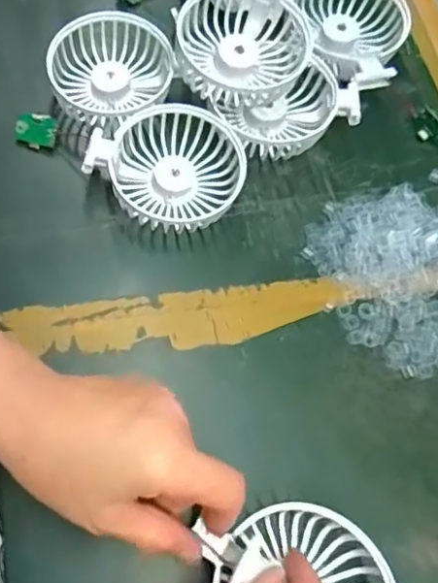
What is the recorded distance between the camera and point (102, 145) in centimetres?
36.2

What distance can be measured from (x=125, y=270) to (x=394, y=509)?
22.6 cm

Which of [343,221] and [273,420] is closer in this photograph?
[273,420]

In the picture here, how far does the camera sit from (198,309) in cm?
36.6

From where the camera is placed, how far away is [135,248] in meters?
0.395

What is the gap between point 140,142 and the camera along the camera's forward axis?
1.307ft

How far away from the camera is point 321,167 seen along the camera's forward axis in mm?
417

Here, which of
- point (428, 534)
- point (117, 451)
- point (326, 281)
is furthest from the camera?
point (326, 281)

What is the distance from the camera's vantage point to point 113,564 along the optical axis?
329 millimetres

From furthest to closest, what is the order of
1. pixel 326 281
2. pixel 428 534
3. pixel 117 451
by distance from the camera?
pixel 326 281
pixel 428 534
pixel 117 451

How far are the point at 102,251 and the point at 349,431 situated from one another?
199mm

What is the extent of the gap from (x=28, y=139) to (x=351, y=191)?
0.766ft

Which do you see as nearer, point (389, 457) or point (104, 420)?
point (104, 420)

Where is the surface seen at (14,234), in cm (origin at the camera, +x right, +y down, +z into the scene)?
(-14.0, -4.0, 36.1)

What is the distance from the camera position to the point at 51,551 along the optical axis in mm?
323

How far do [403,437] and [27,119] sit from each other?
324 millimetres

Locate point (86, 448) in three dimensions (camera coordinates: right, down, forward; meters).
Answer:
(-0.060, 0.070, 0.246)

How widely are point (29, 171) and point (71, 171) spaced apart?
0.100 ft

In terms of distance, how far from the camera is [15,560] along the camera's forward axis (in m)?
0.317

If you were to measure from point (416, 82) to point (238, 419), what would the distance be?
0.290 m

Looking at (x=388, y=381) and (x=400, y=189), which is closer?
(x=388, y=381)

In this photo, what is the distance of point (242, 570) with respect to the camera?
11.03 inches

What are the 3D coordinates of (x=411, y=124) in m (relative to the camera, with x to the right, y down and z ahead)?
(0.138, -0.125, 0.438)
